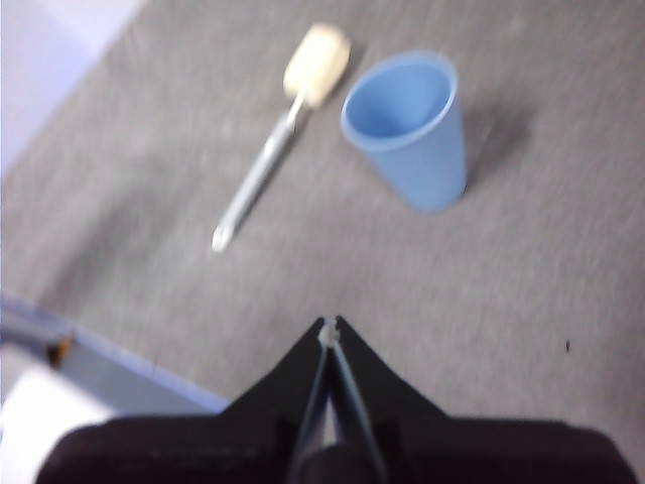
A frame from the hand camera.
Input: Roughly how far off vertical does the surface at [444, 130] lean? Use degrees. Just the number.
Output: 3
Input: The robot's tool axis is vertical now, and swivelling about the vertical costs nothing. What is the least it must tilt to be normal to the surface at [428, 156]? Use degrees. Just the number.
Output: 82
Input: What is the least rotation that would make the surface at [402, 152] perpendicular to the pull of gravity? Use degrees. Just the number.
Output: 82
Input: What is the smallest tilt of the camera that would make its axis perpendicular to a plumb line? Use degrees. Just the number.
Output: 50
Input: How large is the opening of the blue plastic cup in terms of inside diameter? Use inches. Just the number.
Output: 3
